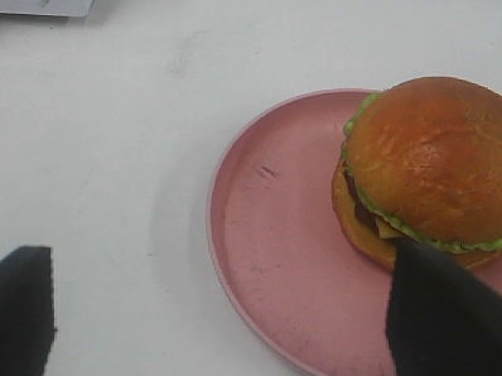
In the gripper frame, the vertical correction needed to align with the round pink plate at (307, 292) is 6.1 inches down.
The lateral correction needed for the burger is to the right.
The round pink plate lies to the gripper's right.
